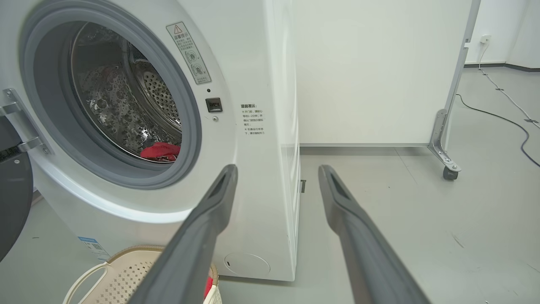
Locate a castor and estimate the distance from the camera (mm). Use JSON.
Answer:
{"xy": [449, 172], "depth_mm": 733}

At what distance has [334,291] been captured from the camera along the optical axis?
0.472 metres

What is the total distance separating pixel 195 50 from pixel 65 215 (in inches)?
20.52

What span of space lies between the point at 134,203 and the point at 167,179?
4.67 inches

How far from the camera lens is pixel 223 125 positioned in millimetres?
303

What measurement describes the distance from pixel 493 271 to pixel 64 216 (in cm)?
103.7

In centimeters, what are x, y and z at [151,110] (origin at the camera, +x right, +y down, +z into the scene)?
(-39.0, -19.1, 68.1)

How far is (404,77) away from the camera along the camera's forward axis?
28.66 inches

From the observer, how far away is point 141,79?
64.9cm

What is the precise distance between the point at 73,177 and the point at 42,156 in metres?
0.068

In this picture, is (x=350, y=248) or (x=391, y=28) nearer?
(x=350, y=248)

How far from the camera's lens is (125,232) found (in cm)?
46.5

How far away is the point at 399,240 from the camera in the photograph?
1.848 ft

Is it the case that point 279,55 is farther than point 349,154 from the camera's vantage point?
No

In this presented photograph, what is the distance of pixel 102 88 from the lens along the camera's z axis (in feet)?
1.670

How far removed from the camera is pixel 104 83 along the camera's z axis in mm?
519

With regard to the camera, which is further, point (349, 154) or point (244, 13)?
point (349, 154)

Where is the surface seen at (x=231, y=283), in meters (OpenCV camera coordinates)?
(-0.093, 0.292, 0.517)
